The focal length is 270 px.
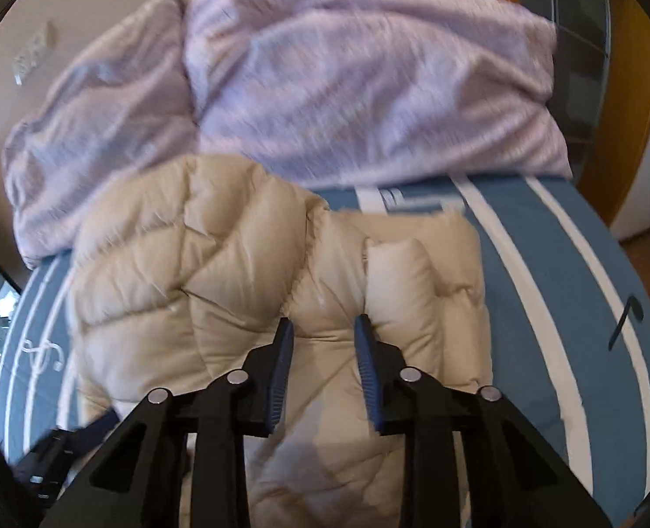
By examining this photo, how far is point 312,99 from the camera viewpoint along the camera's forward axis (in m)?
0.261

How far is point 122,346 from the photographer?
0.098 m

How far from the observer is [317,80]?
0.805 feet

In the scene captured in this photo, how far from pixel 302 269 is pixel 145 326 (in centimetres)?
7.9

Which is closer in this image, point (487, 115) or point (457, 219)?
point (457, 219)

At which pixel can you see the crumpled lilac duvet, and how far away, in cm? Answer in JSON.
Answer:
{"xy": [326, 83], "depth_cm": 24.6}

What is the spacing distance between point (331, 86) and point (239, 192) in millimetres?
212

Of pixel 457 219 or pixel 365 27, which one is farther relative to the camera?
pixel 365 27

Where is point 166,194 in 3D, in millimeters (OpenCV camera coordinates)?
(-77, -33, 112)

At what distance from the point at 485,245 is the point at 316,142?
22.5 centimetres

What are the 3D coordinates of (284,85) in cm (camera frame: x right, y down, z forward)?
(-4.6, -20.1, 25.5)

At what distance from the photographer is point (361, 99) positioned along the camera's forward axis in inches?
10.08

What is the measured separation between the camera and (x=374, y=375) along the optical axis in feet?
0.257

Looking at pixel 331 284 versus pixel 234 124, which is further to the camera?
pixel 234 124

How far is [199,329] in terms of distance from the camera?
0.107 m

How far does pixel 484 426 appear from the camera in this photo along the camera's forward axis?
0.052 meters

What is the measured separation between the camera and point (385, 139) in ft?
0.954

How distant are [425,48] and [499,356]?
312mm
